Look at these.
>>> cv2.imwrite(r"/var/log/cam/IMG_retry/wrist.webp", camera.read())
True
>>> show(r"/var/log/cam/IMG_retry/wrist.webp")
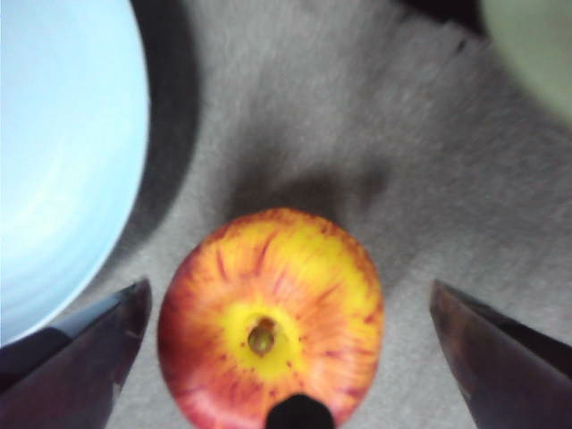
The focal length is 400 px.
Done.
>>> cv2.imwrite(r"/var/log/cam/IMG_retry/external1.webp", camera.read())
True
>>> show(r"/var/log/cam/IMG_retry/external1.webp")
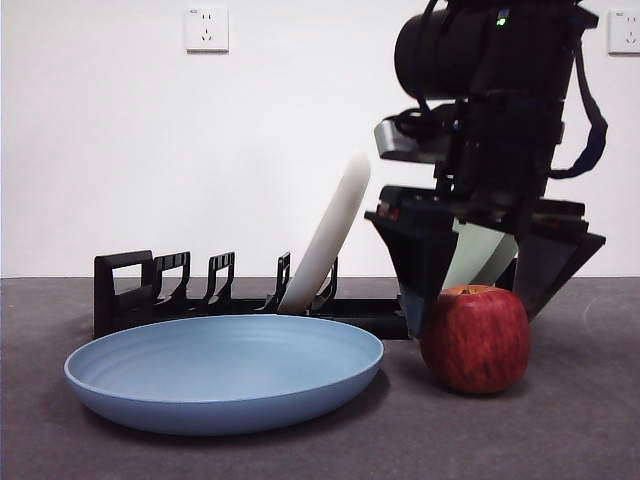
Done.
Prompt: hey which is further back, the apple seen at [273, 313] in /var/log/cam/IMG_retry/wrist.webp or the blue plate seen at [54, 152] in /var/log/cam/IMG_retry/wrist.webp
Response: blue plate

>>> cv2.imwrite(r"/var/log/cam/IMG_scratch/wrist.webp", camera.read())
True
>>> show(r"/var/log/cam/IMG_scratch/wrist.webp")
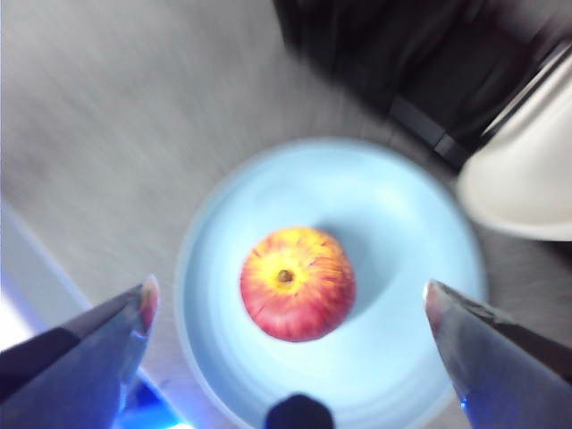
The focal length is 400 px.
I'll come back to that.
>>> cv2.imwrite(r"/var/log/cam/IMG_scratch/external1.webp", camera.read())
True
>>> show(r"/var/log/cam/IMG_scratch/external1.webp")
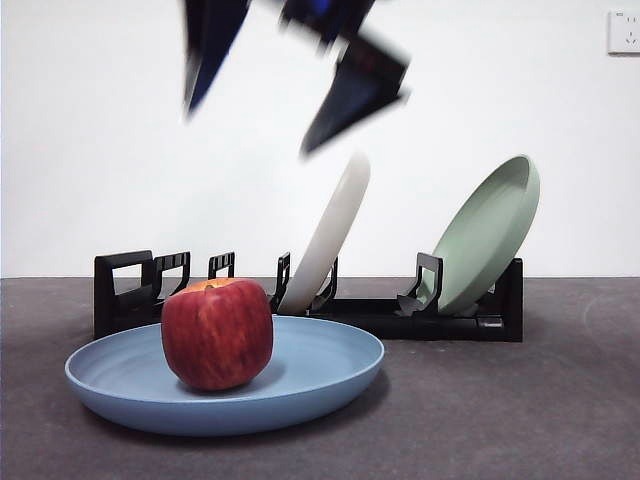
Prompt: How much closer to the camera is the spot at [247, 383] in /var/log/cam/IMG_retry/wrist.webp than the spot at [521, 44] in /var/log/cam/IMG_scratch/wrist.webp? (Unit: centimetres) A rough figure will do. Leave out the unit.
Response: 18

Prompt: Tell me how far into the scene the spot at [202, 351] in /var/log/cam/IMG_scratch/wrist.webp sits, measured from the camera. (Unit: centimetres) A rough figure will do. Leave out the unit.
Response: 27

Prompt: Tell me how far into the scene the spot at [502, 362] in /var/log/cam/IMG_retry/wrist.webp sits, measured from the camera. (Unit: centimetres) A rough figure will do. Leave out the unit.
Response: 10

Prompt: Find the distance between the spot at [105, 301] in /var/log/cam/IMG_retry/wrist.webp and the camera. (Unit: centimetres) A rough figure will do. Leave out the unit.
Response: 11

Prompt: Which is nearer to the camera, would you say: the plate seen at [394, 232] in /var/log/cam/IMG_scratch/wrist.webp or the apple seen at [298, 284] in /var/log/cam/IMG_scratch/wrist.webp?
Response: apple

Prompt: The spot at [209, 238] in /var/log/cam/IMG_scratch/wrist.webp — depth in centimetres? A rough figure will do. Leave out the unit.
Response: 29

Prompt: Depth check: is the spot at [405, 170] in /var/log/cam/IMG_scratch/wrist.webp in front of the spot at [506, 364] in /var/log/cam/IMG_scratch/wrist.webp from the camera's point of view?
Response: no

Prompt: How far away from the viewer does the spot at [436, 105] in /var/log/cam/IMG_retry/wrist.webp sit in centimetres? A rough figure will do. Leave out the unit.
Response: 16

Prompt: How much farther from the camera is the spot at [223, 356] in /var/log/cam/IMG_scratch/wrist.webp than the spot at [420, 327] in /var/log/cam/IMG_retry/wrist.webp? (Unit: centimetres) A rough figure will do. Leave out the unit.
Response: 11

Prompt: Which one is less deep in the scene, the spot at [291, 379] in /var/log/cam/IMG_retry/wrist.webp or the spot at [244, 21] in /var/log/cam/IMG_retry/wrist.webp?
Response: spot at [291, 379] in /var/log/cam/IMG_retry/wrist.webp

